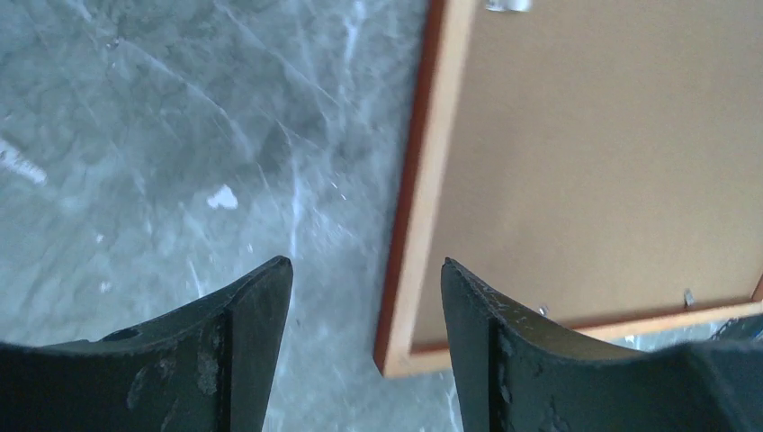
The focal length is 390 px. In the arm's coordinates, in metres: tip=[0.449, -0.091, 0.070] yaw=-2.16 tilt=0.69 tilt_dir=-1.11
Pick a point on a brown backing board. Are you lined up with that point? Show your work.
Brown backing board: at (596, 184)
Spot straight below the gripper: (325, 219)
Error right in the picture ≈ 0.195 m
Error up in the picture ≈ 0.004 m
Picture right, in the arm's axes = (cos(yaw), sin(yaw)) = (cos(-2.16), sin(-2.16)) = (-0.556, -0.831)
Picture up, in the arm's axes = (-sin(yaw), cos(yaw)) = (0.831, -0.556)
Move = error right × picture right + error up × picture up = 0.195 × (-0.556, -0.831) + 0.004 × (0.831, -0.556) = (-0.105, -0.164) m
Goal = tip + move = (0.449, -0.091) + (-0.105, -0.164) = (0.344, -0.255) m
Length of the move = √((-0.105)² + (-0.164)²) = 0.195 m
Lined up (within 0.02 m)? 0.195 ≥ 0.02, so no
